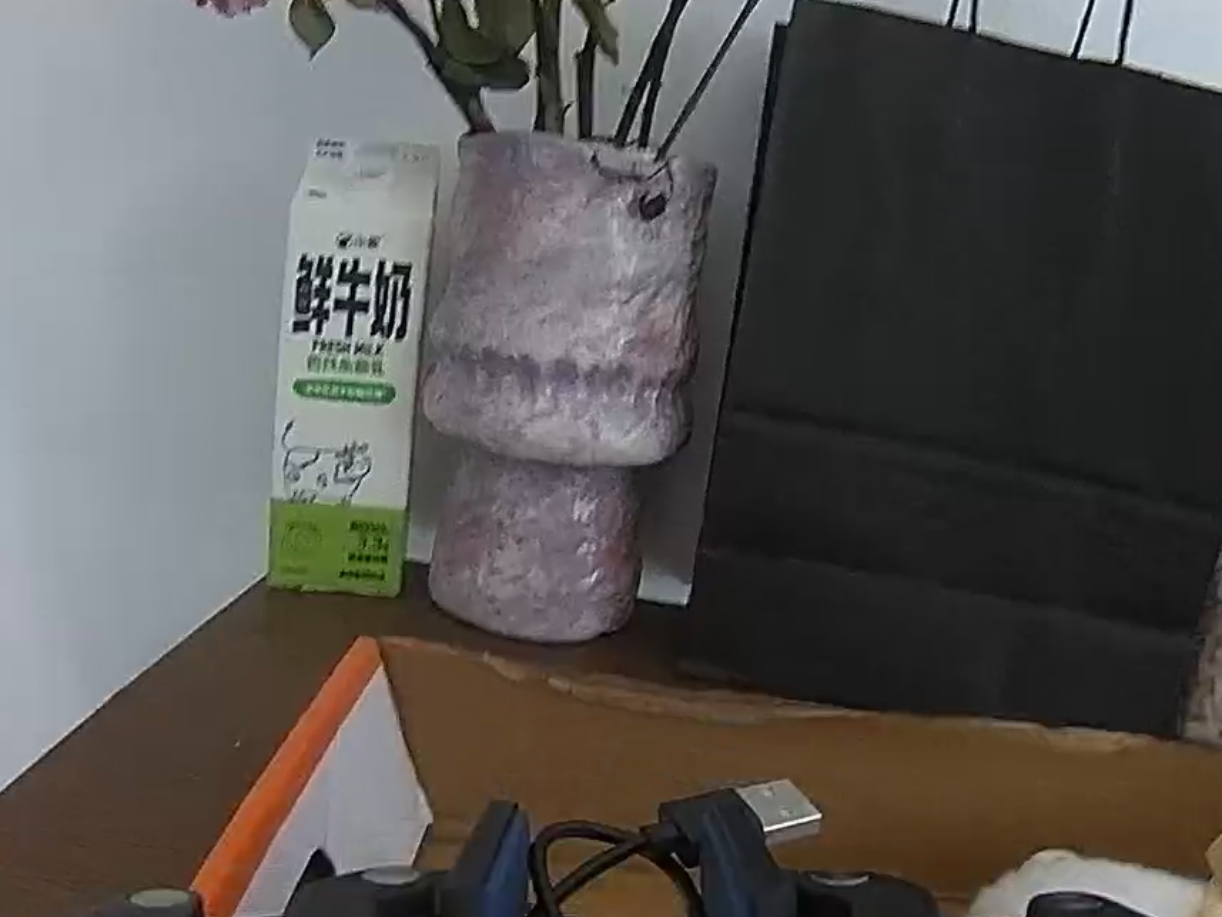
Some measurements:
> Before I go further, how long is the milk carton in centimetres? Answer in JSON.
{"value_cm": 23.0}
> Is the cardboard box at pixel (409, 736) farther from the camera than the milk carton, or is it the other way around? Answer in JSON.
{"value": "milk carton"}
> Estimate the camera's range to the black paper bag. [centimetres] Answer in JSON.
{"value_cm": 44.3}
